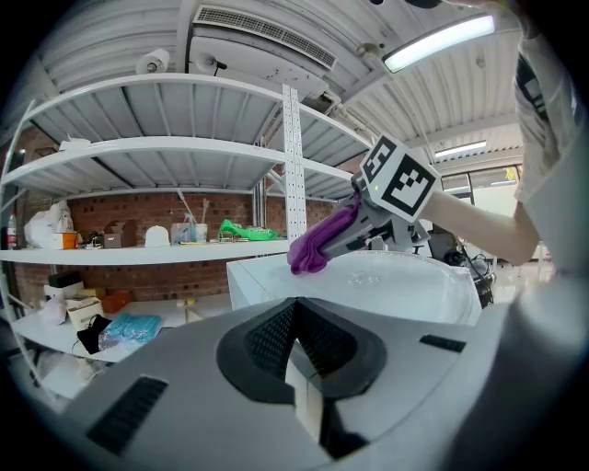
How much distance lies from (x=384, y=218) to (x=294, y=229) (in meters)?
0.505

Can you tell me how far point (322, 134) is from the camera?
1.003m

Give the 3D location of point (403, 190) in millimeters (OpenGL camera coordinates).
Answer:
(111, 42, -117)

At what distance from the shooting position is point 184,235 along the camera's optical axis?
559 millimetres

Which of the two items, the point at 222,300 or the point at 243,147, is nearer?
the point at 243,147

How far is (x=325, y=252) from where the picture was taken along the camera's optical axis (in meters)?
0.214

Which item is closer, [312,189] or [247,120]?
[247,120]

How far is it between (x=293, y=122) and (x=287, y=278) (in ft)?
2.661

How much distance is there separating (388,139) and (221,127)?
3.871 ft

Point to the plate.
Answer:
[414, 277]

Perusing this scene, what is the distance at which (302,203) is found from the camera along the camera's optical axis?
0.667 metres

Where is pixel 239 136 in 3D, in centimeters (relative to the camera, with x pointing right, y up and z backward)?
(-45.3, 79.3, -97.8)

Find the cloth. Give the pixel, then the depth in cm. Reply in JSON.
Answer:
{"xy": [315, 247], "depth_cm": 21.7}

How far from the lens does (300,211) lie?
660 millimetres

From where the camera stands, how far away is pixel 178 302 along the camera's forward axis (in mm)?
795

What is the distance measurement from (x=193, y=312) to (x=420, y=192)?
113.5 cm

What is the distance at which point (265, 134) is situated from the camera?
1.123 metres

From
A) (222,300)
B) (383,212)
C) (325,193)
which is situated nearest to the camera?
(383,212)

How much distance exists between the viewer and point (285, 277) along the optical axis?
221 mm
